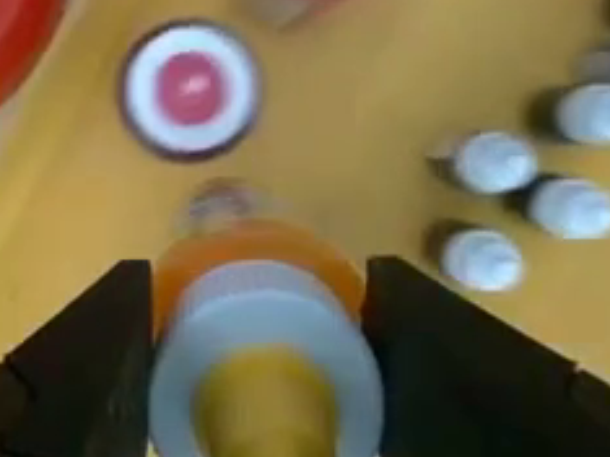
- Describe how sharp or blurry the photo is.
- Blurry and low resolution
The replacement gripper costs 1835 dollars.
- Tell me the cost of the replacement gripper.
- The replacement gripper costs 1835 dollars.
- I want the one farther from the camera, point (486, 118) or point (377, 427).
- Point (486, 118), I'd say.
- Between point (307, 279) and the point at (263, 375), what's the distance?
- My estimate is 1.4 centimeters.
- which of point (424, 123) and the point at (263, 375) does the camera see from farther away
- I'd go with point (424, 123).
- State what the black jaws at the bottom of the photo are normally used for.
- Gripping and holding objects
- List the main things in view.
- Black gripper jaws, a pale ring-shaped object with a yellow centre, an orange object behind it, a round white item with a pink centre, several small white-topped objects, and part of a red object sit on or above a yellowish-brown surface.
